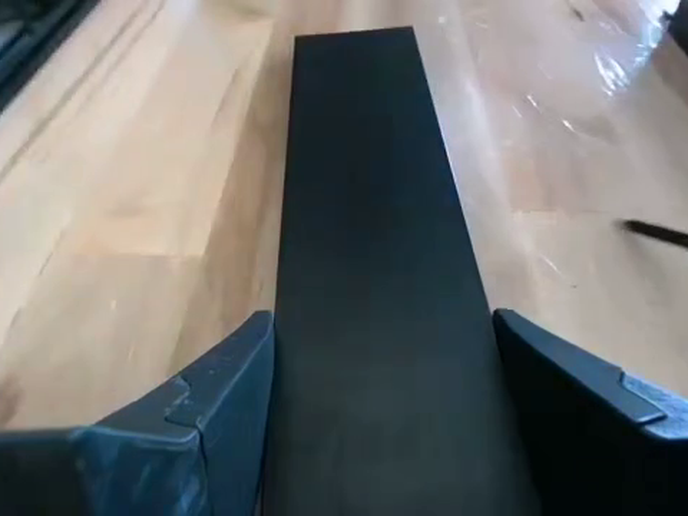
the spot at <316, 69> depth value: 0.169 metres
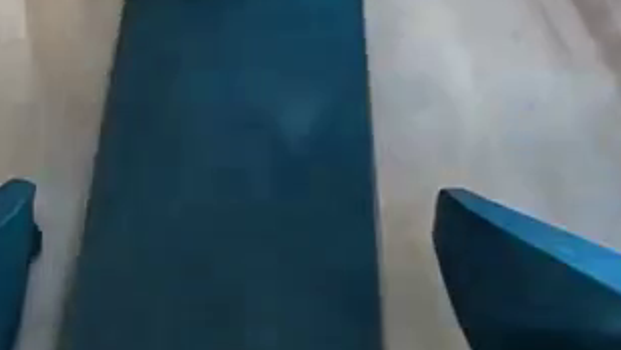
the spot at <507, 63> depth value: 0.160 metres
